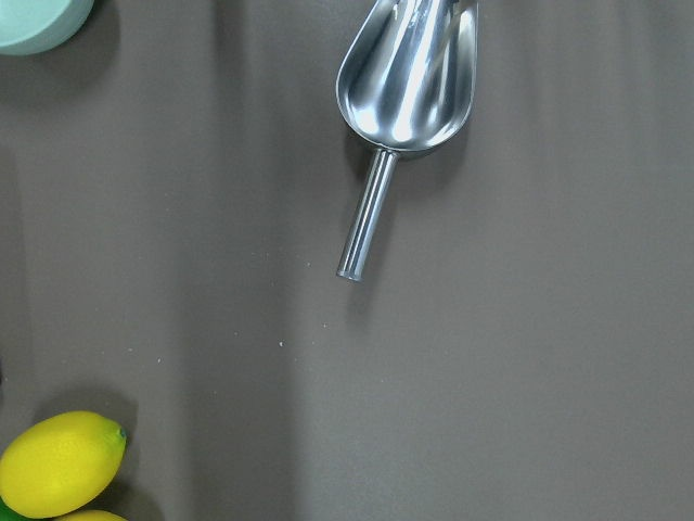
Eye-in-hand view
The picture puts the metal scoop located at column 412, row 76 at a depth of 38.2 cm.
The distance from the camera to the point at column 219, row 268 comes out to 40.3 cm.
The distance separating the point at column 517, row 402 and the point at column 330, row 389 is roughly 14.8 cm.
